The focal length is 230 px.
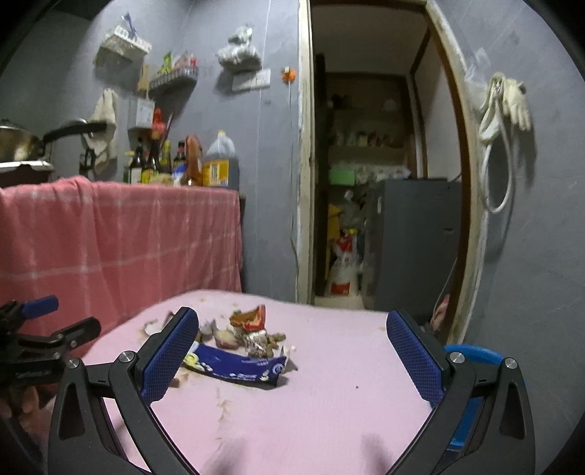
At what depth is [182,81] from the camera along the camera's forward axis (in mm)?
774

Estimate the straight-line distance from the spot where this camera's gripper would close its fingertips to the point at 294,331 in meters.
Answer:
0.230

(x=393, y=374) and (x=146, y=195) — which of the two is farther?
(x=146, y=195)

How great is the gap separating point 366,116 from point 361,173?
60.2cm

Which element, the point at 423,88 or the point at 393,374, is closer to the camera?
the point at 393,374

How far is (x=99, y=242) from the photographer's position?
26.9 centimetres

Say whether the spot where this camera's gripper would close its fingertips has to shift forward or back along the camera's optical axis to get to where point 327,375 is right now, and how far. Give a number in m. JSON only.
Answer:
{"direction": "forward", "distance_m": 0.096}

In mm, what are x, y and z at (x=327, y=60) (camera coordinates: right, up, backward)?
(354, 1731, -1574)

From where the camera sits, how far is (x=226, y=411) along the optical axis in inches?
6.30

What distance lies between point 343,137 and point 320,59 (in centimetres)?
79.0

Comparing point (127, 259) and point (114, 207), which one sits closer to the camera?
point (114, 207)

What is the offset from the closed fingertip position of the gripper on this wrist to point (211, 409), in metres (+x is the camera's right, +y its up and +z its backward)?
(-0.075, -0.120, -0.031)

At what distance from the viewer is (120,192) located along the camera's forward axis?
30.6cm

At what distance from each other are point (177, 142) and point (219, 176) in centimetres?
37.0

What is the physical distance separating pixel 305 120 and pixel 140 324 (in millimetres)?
820

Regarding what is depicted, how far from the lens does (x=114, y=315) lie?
0.302 meters

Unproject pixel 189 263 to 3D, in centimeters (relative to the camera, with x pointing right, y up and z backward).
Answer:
(-25.5, -5.0, -52.9)

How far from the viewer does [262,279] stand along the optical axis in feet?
2.878

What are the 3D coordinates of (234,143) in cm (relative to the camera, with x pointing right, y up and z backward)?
(-22.1, 40.0, -81.7)

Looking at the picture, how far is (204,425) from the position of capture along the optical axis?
0.140 metres

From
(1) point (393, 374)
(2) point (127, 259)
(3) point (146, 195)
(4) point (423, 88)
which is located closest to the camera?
(1) point (393, 374)

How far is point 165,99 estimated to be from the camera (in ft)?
2.820

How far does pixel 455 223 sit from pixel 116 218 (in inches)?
55.35

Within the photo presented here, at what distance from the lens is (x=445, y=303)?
3.292ft

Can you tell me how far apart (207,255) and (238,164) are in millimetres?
412

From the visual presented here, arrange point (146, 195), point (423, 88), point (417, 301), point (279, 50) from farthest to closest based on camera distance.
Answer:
point (423, 88), point (417, 301), point (279, 50), point (146, 195)

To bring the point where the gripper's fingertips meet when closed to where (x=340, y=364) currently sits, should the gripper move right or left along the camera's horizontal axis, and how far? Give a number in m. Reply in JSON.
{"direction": "right", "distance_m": 0.060}
